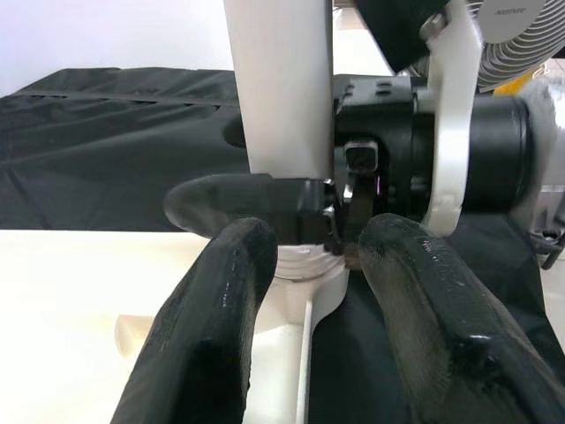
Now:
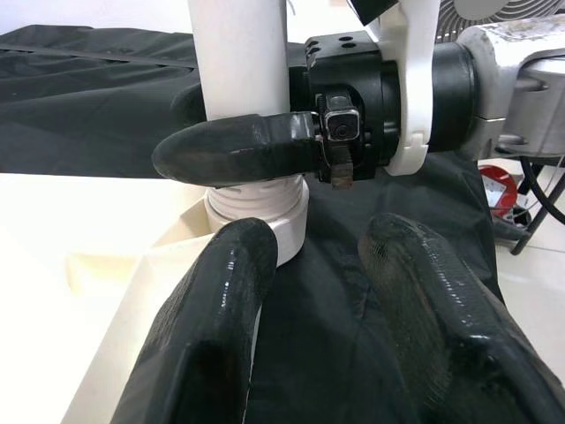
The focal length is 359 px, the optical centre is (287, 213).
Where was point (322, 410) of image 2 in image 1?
out of view
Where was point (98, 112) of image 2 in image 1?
[132, 157]
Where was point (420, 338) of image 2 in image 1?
on the gripper
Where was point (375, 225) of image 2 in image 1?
on the gripper
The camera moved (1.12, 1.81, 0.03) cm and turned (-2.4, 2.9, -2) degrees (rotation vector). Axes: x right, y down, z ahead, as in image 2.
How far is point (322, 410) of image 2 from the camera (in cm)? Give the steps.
Same point in image 1: out of view, so can't triangulate
Depth: about 14.4 cm
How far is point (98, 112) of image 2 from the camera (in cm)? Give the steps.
Same point in image 1: (132, 157)
Lens distortion: small
Without the rotation = (132, 157) rotated by (2.4, -2.9, 2) degrees = (111, 134)
Parallax in y = 134 - 112 = 22 px
Pixels from centre = 134 - 213 = -79 px
Depth = (focal length * move down - pixels from centre * move ahead) / parallax = (359 * 1.81 - (-79) * 0.03) / 22 = (649.79 - (-2.37)) / 22 = 652.16 / 22 = 29.6 cm
